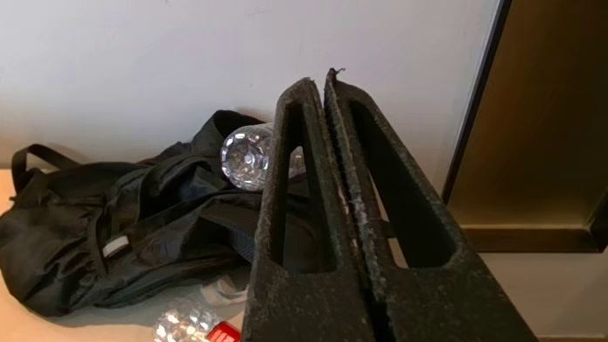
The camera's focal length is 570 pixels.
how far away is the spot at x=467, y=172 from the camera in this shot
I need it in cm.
99.7
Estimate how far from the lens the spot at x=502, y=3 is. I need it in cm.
69.1
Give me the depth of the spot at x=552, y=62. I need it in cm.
80.9
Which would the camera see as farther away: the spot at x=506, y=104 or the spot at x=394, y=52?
spot at x=506, y=104
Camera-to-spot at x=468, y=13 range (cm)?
70.7
